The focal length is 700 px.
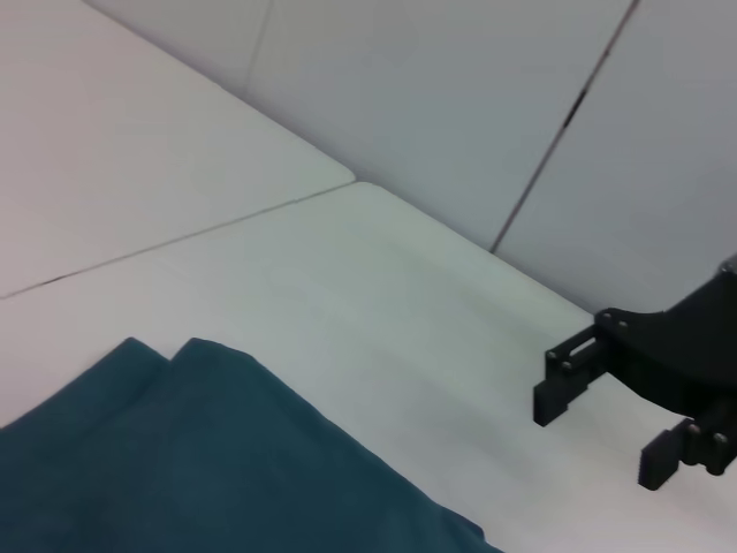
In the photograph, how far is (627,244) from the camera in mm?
759

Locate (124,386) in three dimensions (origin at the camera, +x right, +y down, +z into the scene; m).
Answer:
(-0.135, 0.060, 0.405)

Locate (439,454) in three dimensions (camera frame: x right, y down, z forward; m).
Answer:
(0.053, 0.116, 0.471)

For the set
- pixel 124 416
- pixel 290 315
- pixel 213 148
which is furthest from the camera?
pixel 213 148

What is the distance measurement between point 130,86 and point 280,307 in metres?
0.392

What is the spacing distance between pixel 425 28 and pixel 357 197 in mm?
201

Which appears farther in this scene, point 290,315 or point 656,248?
point 656,248

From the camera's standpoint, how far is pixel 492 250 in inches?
32.65

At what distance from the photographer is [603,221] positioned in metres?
0.764

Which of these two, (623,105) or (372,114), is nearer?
(623,105)

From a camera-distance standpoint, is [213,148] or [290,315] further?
[213,148]

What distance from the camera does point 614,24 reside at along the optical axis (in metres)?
0.704

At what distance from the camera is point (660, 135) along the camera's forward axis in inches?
28.12

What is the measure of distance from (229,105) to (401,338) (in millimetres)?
442

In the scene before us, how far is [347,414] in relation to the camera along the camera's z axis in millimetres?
467

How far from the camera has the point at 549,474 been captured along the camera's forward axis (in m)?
0.505

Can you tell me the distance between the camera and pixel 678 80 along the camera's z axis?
0.693 m

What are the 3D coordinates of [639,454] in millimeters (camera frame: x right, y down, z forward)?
(227, 141, 576)

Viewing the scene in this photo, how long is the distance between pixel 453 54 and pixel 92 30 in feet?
1.492

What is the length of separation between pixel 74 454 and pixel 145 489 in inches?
1.55

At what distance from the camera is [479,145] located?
79.8cm

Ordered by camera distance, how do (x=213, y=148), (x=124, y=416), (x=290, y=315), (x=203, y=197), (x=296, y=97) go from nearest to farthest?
(x=124, y=416) → (x=290, y=315) → (x=203, y=197) → (x=213, y=148) → (x=296, y=97)

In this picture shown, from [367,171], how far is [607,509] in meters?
0.502
